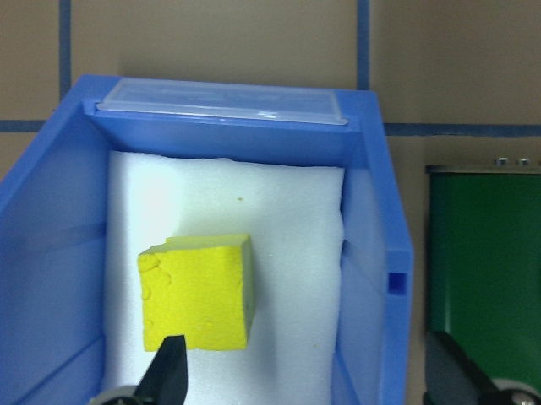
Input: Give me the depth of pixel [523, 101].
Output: 302 millimeters
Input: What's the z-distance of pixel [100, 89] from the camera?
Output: 264 millimeters
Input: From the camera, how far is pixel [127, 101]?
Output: 253 millimeters
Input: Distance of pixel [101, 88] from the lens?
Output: 265 millimeters
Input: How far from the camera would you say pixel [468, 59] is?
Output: 303 millimeters
